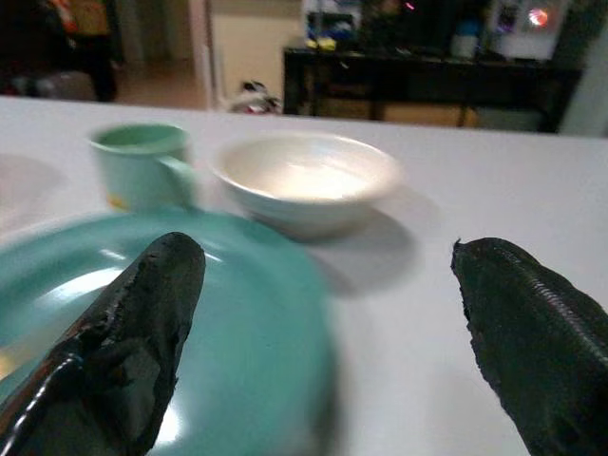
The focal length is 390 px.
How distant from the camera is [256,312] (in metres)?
0.24

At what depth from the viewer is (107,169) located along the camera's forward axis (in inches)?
11.87

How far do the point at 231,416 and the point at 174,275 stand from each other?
4.90 inches

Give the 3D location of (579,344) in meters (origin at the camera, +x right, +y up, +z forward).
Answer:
(0.045, -0.019, 0.062)

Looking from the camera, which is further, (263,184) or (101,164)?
(263,184)

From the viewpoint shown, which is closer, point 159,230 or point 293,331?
point 293,331

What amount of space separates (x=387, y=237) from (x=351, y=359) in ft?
0.49

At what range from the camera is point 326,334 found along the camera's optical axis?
211 mm

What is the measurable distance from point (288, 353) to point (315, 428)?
0.124 feet

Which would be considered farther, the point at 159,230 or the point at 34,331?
the point at 159,230

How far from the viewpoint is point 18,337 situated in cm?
22.0

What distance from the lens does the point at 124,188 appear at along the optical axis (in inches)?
12.04

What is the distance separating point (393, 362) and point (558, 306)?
0.17 metres

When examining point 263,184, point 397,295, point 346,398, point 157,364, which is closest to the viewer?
point 157,364

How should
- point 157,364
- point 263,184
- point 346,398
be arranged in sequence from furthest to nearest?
point 263,184 → point 346,398 → point 157,364

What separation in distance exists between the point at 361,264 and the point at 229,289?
0.11m

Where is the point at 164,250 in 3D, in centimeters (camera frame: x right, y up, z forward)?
(-3.0, -0.6, 8.2)

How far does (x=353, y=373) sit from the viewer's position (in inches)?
8.51

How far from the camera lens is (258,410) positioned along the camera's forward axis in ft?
0.58

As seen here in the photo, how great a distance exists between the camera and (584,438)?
0.06m

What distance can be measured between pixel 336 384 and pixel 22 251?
22.1cm

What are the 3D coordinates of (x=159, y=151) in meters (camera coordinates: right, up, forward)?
(-0.113, 0.057, 0.303)

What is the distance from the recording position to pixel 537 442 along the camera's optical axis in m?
0.07
